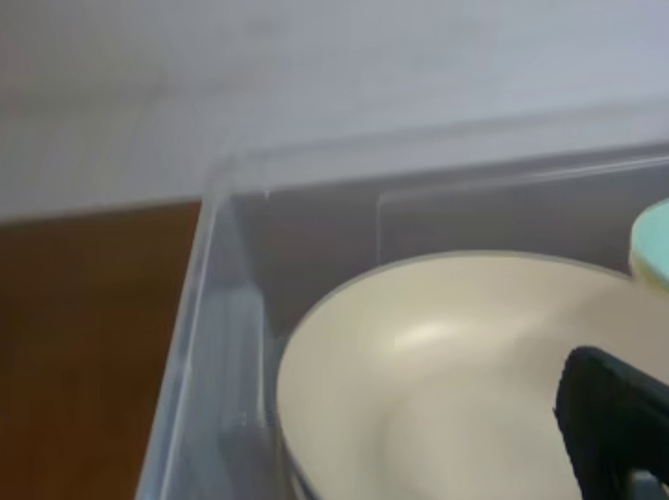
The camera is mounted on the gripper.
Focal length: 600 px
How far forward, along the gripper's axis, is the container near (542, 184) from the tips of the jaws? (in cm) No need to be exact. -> Approx. 26 cm
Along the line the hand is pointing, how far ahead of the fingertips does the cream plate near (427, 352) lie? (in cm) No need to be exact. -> Approx. 18 cm
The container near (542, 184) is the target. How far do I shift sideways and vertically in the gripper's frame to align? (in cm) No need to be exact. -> 16 cm to the right, 10 cm down
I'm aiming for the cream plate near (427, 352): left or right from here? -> Right
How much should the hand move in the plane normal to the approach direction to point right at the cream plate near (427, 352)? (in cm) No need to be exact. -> 8 cm to the right, 16 cm down
